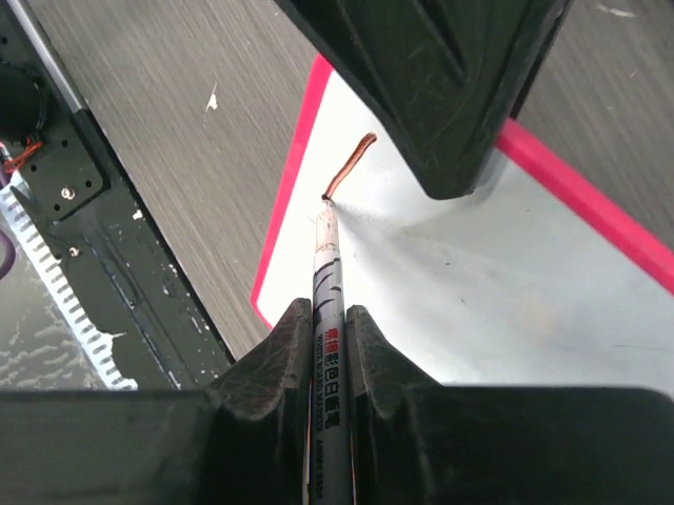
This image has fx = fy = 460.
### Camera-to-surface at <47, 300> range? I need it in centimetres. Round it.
43 centimetres

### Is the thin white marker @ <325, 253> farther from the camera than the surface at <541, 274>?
Yes

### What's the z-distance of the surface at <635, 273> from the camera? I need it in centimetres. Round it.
11 centimetres

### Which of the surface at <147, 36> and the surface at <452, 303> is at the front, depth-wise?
The surface at <452, 303>

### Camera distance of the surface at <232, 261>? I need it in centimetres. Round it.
38 centimetres

